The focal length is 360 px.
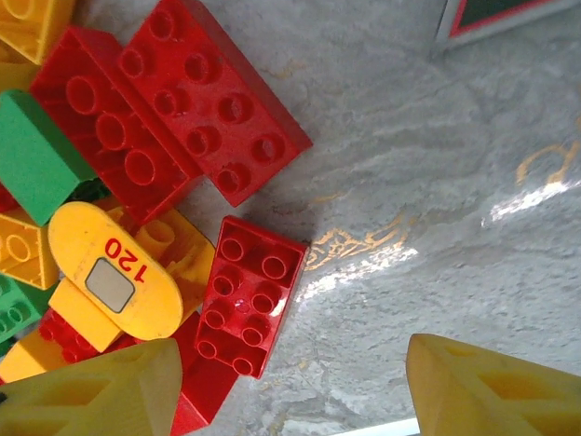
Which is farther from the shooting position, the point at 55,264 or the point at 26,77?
the point at 55,264

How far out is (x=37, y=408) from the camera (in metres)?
0.060

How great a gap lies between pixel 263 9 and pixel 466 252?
10.8 cm

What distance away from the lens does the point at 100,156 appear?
135 millimetres

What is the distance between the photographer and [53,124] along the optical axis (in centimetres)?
13.0

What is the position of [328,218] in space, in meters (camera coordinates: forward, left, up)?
(0.138, -0.014, 0.000)

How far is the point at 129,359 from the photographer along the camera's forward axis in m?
0.079

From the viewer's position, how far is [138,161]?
5.16 inches

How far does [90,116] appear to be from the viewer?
13.5 cm

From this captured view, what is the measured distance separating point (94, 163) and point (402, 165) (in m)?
0.111

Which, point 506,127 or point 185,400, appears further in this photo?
point 185,400

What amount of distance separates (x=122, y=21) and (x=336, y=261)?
12.2 cm

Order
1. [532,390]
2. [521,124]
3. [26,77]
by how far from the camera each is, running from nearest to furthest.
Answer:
[532,390] < [521,124] < [26,77]

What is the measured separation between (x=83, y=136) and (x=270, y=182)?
7.1 centimetres

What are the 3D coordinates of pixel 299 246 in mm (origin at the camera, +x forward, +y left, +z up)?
(128, -3, -10)

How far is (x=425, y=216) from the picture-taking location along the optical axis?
0.417ft

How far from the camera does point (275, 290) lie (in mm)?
134
